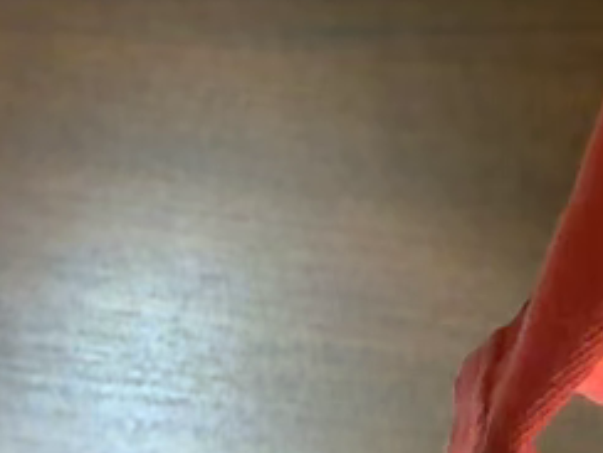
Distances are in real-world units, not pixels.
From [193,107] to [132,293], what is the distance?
0.244 feet

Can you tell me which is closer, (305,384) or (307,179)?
(307,179)

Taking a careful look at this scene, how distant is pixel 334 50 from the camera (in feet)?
0.767

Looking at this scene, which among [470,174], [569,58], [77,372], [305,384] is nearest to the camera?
[569,58]

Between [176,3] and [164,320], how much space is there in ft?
0.358

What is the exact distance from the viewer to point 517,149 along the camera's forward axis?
223 mm

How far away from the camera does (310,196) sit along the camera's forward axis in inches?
10.04

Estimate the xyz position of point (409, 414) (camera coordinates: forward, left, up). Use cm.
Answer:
(27.2, -3.7, -6.4)

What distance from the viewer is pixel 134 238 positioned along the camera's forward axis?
28.7cm

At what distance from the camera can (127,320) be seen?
0.993ft

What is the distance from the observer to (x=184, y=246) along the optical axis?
0.921 feet

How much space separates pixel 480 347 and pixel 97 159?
0.137m

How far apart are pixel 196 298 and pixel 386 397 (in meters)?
0.073

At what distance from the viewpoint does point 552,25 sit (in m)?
0.206

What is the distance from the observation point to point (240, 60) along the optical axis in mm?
247

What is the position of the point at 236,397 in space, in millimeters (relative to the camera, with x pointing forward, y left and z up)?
(298, 21, -60)

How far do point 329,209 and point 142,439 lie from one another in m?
0.128

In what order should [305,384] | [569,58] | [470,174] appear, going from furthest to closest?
1. [305,384]
2. [470,174]
3. [569,58]

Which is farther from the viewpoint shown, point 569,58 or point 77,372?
point 77,372

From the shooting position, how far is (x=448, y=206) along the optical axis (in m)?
0.238

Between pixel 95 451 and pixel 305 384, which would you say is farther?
pixel 95 451

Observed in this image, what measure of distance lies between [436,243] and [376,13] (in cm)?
7.0

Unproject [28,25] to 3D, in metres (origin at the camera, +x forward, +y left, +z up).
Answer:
(0.271, 0.081, 0.062)
